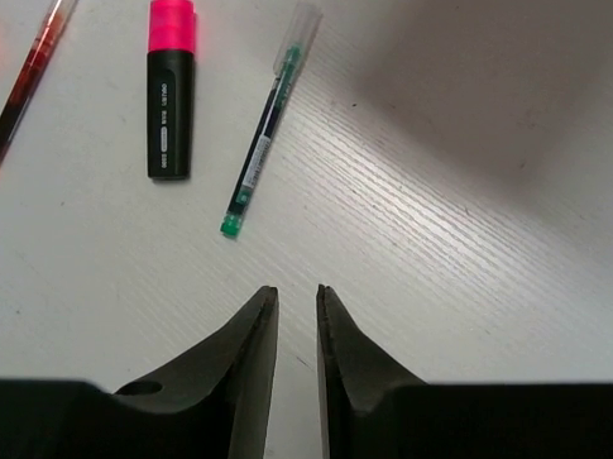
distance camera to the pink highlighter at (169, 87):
11.2 in.
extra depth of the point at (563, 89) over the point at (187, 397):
7.7 in.
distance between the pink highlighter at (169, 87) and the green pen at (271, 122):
2.4 in.
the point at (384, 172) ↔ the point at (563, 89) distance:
4.2 in.
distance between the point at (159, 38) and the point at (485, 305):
9.2 in.
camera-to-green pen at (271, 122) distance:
11.1 in.
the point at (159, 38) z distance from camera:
11.3 in.
